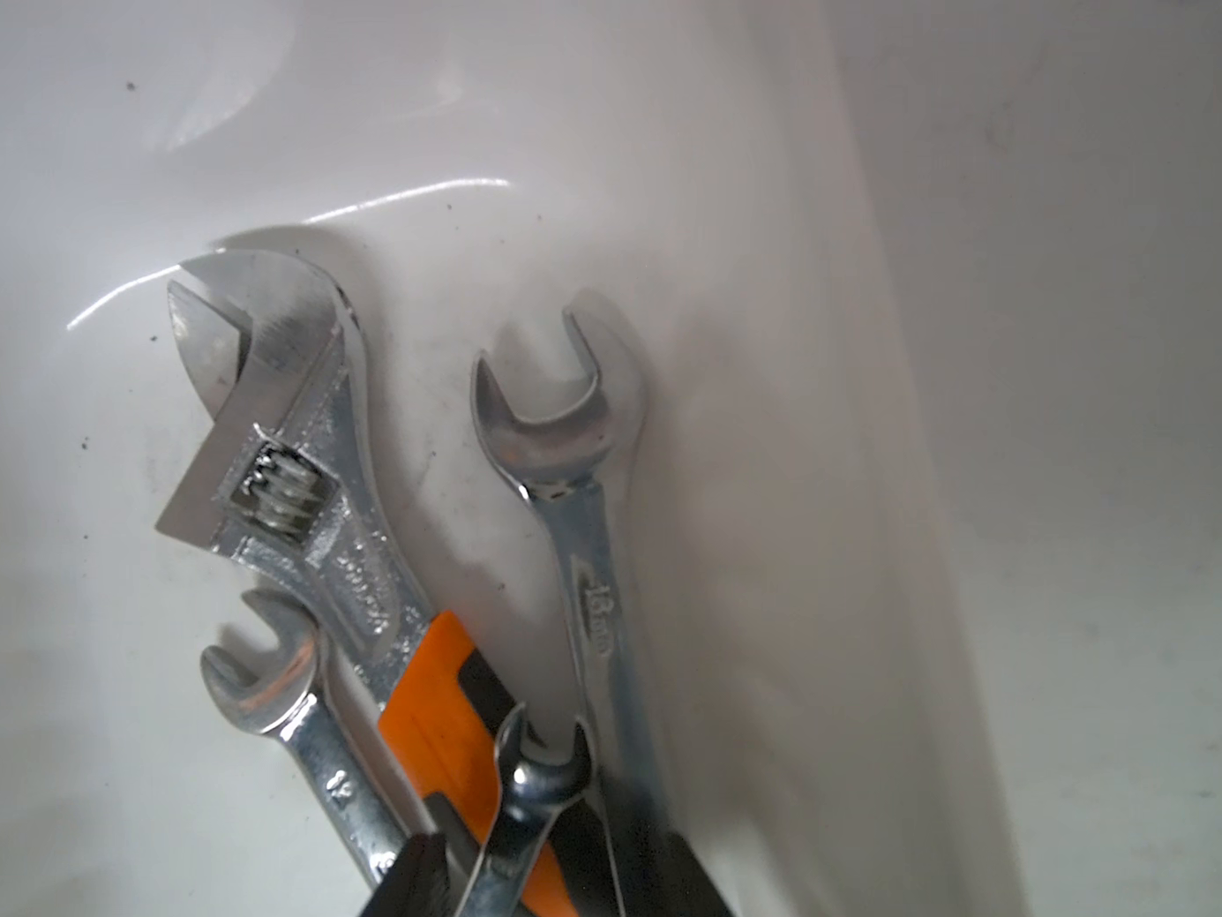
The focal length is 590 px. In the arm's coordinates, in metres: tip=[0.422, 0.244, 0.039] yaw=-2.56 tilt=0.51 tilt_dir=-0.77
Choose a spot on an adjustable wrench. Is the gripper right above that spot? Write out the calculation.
Adjustable wrench: at (273, 501)
Going straight down, the gripper lands at: (541, 852)
Error right in the picture ≈ -0.050 m
Error up in the picture ≈ 0.055 m
Picture right, in the arm's axes = (cos(yaw), sin(yaw)) = (cos(-2.56), sin(-2.56)) = (-0.836, -0.549)
Picture up, in the arm's axes = (-sin(yaw), cos(yaw)) = (0.549, -0.836)
Move = error right × picture right + error up × picture up = -0.050 × (-0.836, -0.549) + 0.055 × (0.549, -0.836) = (0.072, -0.019) m
New position = tip + move = (0.422, 0.244) + (0.072, -0.019) = (0.494, 0.225) m
Distance to move = √(0.072² + (-0.019)²) = 0.074 m
Lined up (within 0.02 m)? 0.074 ≥ 0.02, so no
